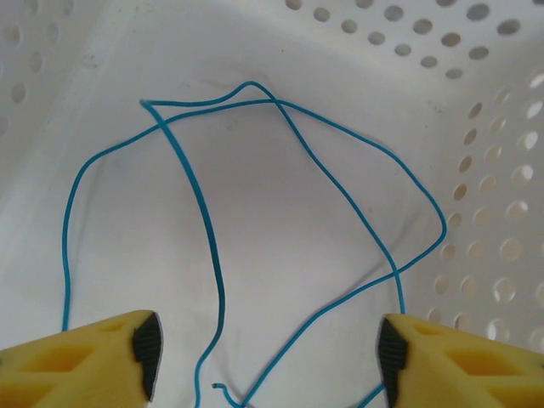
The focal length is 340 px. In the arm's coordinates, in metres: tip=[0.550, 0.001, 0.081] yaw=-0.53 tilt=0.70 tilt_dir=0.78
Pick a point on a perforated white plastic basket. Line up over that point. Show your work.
Perforated white plastic basket: at (476, 111)
Where the gripper would land: (241, 310)
Gap right in the picture ≈ 0.111 m
Gap up in the picture ≈ 0.094 m
Picture right, in the arm's axes = (cos(yaw), sin(yaw)) = (cos(-0.53), sin(-0.53)) = (0.863, -0.506)
Picture up, in the arm's axes = (-sin(yaw), cos(yaw)) = (0.506, 0.863)
Move = gap right × picture right + gap up × picture up = 0.111 × (0.863, -0.506) + 0.094 × (0.506, 0.863) = (0.143, 0.025) m
New position = tip + move = (0.550, 0.001) + (0.143, 0.025) = (0.693, 0.026) m
Distance to move = √(0.143² + 0.025²) = 0.145 m
Lined up before moving (within 0.02 m)? 0.145 ≥ 0.02, so no
